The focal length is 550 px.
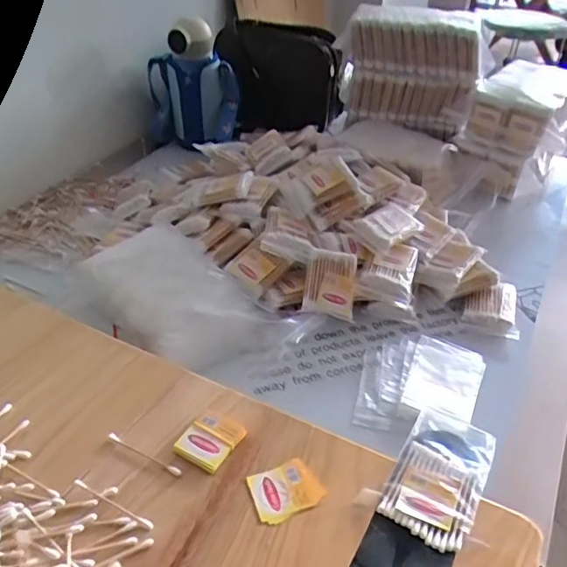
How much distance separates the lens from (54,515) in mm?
398

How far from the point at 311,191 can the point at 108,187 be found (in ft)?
1.245

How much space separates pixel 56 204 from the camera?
847mm

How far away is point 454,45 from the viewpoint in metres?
0.917

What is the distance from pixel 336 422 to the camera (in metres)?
0.548

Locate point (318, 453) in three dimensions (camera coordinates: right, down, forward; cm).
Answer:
(2.9, 13.9, 45.2)

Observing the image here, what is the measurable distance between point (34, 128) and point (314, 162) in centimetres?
49.5

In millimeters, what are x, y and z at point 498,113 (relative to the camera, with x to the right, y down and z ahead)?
(325, -258, 838)

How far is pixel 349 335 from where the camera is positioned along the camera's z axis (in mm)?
642

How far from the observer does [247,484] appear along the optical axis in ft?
1.396

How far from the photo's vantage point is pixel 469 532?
0.395 metres

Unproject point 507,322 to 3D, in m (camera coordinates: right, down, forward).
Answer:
(0.257, 0.045, 0.637)

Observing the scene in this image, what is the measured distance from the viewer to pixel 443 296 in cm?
67.4

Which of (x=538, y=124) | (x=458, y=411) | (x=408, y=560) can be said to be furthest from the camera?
(x=538, y=124)

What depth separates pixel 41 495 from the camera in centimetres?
41.4

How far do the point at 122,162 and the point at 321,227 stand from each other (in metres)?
0.461

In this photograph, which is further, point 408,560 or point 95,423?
point 95,423

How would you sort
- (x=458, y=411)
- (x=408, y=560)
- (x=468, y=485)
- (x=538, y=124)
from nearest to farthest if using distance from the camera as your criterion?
1. (x=408, y=560)
2. (x=468, y=485)
3. (x=458, y=411)
4. (x=538, y=124)

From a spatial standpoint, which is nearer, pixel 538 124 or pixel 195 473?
pixel 195 473

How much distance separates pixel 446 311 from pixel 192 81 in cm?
58.1

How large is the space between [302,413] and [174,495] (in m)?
0.176

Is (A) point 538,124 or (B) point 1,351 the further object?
(A) point 538,124

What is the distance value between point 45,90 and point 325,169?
50.3 cm
